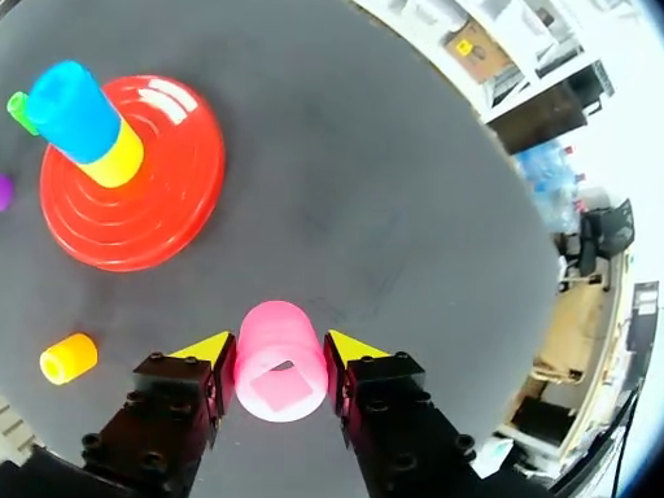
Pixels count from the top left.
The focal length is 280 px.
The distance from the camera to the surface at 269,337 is 10 cm.
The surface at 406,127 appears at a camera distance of 27 cm.
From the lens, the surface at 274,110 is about 22 cm away.
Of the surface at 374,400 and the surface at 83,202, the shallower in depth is the surface at 374,400.
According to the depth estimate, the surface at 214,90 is 20 cm from the camera.
